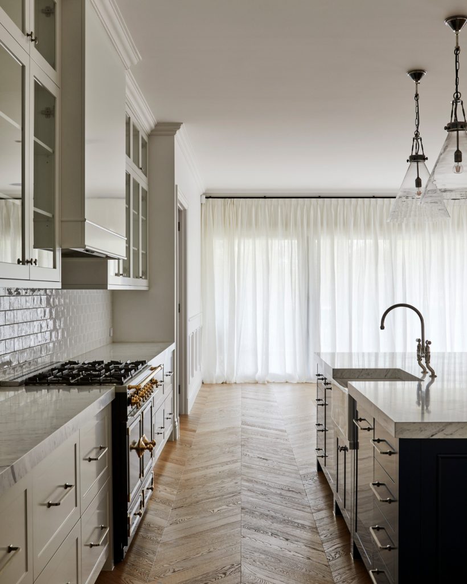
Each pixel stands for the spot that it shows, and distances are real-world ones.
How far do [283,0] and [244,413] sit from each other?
4.05 m

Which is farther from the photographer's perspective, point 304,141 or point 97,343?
point 304,141

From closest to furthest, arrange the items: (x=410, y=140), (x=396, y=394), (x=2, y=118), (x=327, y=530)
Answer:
(x=2, y=118) → (x=396, y=394) → (x=327, y=530) → (x=410, y=140)

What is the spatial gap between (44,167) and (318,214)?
565 cm

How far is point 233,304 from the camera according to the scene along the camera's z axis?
7.36 metres

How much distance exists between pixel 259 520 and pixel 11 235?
6.98 feet

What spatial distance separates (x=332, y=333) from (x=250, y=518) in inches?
179

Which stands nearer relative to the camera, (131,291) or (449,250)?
(131,291)

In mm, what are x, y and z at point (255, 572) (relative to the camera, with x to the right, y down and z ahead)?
(102, 1308, 2479)

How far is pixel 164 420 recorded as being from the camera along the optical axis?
3.89m

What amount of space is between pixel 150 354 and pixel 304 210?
443 cm

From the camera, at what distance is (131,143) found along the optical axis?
380 centimetres

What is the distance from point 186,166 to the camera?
5.55 meters

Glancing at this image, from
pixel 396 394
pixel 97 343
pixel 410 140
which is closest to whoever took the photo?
pixel 396 394

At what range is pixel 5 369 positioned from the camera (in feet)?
8.12

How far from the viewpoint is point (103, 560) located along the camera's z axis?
235 centimetres

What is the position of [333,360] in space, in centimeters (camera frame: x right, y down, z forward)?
(64, 44, 342)

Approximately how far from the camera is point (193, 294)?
6.21m

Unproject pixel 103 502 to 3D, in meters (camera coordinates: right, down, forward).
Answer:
(-0.58, 0.93, 2.36)

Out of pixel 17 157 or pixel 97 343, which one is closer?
pixel 17 157

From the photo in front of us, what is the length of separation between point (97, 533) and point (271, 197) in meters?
5.86

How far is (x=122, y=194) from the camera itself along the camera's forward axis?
10.3ft

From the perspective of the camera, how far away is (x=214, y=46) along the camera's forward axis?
3045mm
